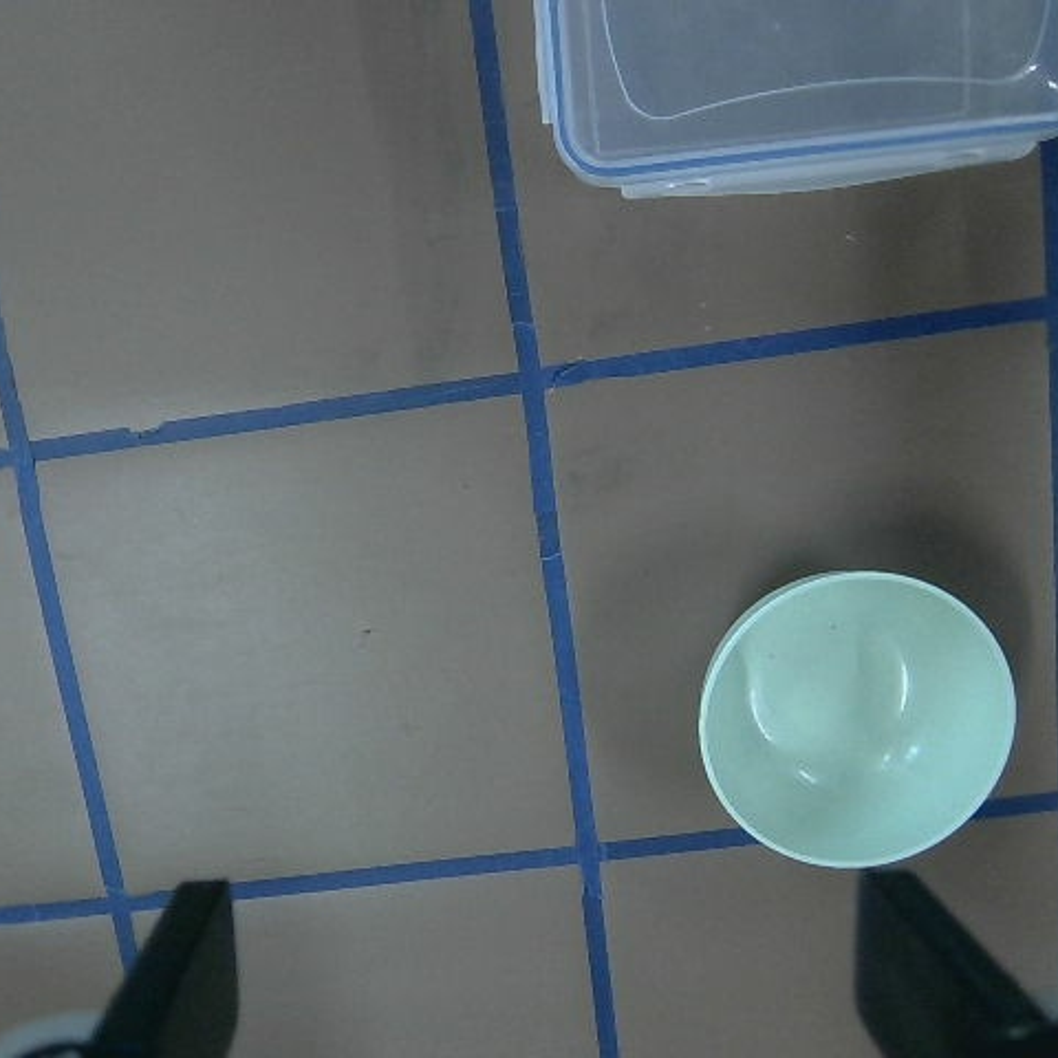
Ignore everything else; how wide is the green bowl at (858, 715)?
13.3 cm
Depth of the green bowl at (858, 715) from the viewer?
49.1 cm
